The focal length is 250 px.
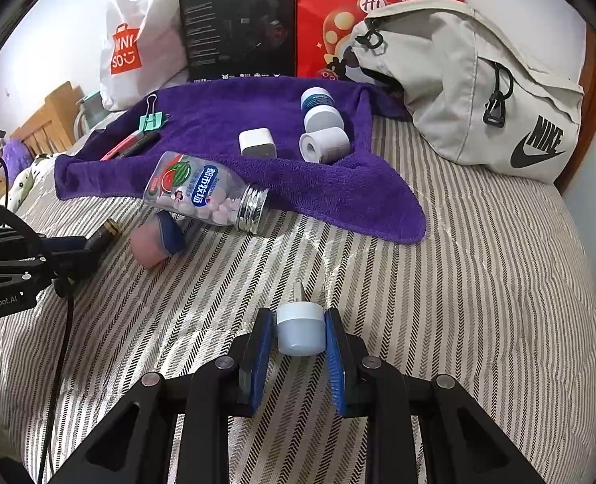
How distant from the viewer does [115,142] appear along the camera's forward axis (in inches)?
9.66

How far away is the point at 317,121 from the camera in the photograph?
200 mm

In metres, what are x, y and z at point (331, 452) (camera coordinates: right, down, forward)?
(0.016, 0.097, 0.082)

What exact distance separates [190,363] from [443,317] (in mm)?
145

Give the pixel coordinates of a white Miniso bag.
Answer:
(135,50)

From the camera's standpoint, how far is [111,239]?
6.26 inches

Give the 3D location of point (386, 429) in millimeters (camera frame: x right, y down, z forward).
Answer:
(23, 48, 46)

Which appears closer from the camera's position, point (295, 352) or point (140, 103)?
point (295, 352)

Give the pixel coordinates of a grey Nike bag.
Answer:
(494, 94)

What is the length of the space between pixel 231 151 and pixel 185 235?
0.323 feet

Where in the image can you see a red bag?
(334,30)

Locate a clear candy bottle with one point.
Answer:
(202,189)

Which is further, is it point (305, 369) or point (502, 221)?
point (502, 221)

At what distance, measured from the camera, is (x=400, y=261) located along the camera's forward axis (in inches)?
5.73

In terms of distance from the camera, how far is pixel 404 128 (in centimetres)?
26.2

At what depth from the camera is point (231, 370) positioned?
7.3cm

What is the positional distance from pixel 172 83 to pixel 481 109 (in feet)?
1.622

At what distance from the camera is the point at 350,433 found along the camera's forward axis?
88 millimetres

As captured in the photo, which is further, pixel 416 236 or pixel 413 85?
pixel 413 85

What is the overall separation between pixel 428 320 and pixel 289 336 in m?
0.081

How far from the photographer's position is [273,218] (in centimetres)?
16.9

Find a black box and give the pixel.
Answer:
(238, 30)

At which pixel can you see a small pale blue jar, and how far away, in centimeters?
[300,333], 10.3 centimeters
